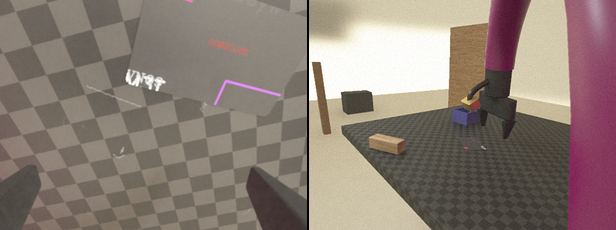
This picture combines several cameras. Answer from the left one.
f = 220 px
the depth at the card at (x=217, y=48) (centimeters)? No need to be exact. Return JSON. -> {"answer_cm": 11}
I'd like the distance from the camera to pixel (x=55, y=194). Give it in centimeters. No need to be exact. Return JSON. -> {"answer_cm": 16}
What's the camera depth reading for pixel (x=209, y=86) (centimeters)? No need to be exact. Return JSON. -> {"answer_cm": 12}
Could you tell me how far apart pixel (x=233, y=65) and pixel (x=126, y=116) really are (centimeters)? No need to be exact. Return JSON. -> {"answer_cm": 7}
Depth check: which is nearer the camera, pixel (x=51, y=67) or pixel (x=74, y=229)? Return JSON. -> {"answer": "pixel (x=51, y=67)"}
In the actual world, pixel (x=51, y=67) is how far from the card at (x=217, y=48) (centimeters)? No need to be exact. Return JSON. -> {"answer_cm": 9}
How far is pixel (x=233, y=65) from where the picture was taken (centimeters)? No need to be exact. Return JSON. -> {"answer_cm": 12}
